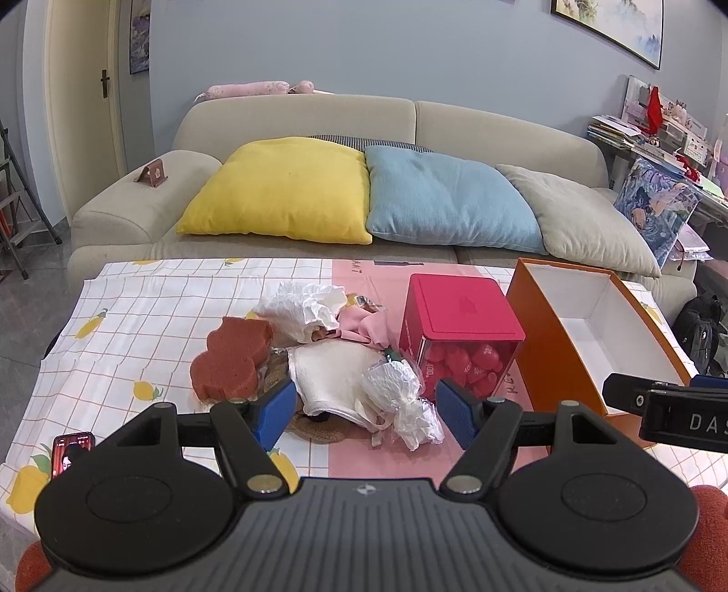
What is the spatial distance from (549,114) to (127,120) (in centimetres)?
300.2

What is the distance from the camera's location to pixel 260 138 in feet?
3.81

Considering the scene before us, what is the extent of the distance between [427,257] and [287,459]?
0.52 m

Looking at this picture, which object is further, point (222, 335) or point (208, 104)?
point (208, 104)

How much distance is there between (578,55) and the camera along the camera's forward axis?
1071 millimetres

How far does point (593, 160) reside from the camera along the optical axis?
1.23 metres

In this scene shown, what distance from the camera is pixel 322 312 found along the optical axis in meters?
0.40

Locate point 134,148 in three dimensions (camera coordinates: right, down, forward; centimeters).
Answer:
(-192.9, -130.3, 211.9)

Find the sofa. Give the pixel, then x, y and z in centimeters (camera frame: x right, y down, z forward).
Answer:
[137, 214], at (-59.6, -23.5, 71.6)

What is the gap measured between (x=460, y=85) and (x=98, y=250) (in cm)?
149.8

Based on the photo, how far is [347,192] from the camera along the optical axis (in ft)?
2.28

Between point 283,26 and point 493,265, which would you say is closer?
point 493,265

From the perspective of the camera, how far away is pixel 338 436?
1.172 ft

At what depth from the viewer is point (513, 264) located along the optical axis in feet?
2.41

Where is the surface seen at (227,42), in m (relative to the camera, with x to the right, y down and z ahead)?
(-0.609, -1.151, 1.063)

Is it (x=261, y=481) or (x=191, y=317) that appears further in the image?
(x=191, y=317)

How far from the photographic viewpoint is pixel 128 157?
2.17m

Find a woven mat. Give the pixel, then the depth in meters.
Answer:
(319, 431), 0.353 meters

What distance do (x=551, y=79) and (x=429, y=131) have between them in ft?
2.47
